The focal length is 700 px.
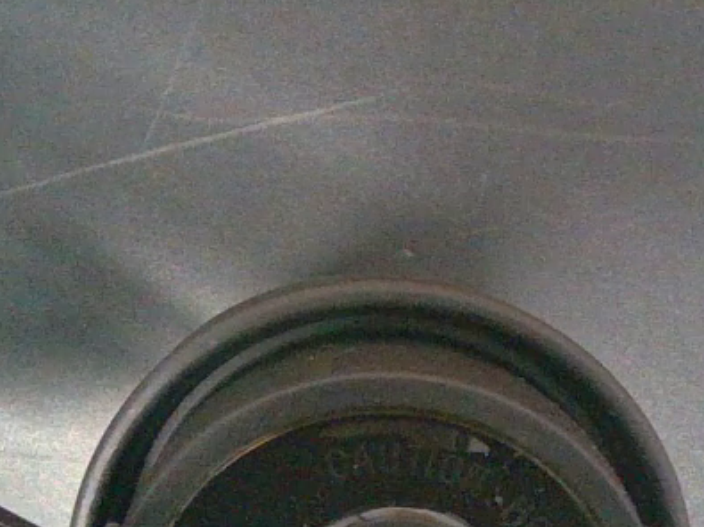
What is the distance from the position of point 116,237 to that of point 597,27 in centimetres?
14.8

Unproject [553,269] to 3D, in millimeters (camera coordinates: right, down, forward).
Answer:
(58, 2, 200)

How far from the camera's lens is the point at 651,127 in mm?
194

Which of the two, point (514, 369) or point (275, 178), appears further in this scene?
point (275, 178)

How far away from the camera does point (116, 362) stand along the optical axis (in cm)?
21.3

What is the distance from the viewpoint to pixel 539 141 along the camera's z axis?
19.7cm

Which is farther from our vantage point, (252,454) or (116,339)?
(116,339)

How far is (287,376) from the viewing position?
0.09 m

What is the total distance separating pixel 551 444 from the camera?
0.09 m

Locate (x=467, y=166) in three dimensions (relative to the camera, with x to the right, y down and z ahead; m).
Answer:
(0.033, -0.027, 0.199)

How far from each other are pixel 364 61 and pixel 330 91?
0.01m

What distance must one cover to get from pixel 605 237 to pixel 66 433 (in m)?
0.17

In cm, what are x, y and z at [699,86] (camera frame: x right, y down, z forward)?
(9.4, -4.8, 19.2)

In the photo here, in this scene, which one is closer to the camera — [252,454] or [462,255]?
[252,454]

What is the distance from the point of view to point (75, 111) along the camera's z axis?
0.675 feet

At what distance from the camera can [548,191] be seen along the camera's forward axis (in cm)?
19.8

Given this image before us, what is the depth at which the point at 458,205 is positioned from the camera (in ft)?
0.66

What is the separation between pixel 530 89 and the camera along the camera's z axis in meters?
0.20

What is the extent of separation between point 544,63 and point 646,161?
39mm

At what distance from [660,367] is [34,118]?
196 millimetres

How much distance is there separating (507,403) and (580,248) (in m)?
0.12
